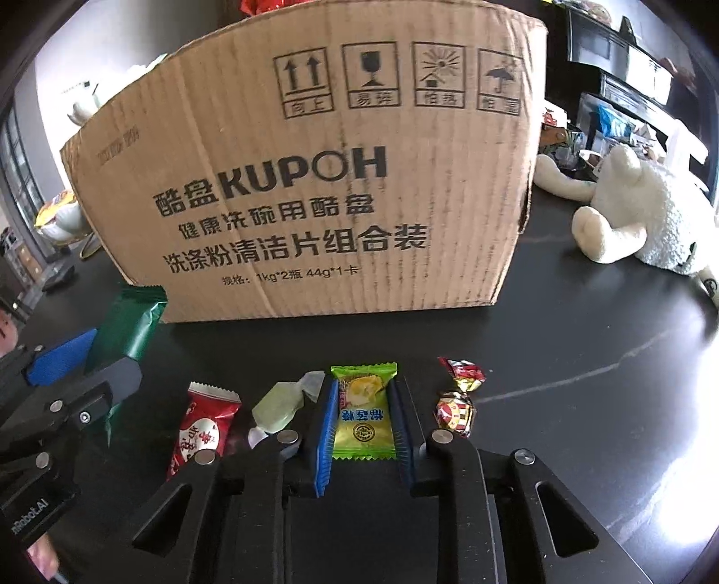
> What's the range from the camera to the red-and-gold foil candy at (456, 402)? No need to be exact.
11 cm
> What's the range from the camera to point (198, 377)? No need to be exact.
14 cm
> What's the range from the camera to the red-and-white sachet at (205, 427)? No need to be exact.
11 cm
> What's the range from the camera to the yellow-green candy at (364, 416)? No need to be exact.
11 cm
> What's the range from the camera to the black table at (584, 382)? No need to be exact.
12 cm
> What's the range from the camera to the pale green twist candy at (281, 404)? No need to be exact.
12 cm
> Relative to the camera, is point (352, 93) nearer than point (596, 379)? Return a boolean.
true
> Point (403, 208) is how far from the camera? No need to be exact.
10 cm
